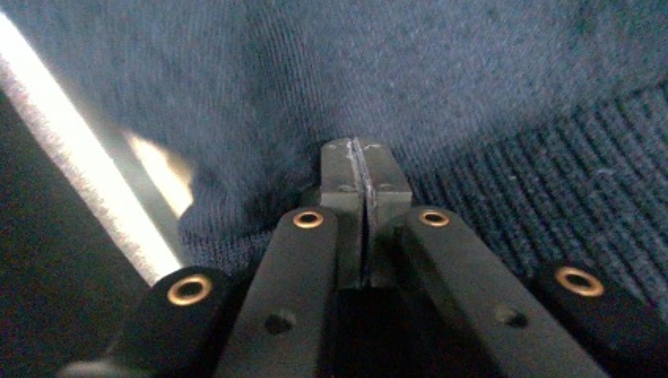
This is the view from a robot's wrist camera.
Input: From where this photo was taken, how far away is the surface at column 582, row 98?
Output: Approx. 0.116 m.
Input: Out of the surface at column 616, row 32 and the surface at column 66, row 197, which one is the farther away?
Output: The surface at column 66, row 197.
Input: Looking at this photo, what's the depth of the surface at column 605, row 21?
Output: Approx. 0.122 m.
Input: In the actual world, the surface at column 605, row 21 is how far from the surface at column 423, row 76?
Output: Approx. 0.068 m.
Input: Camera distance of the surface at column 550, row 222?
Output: Approx. 0.103 m.
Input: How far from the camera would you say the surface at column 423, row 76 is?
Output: Approx. 0.124 m.
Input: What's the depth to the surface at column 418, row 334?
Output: Approx. 0.074 m.
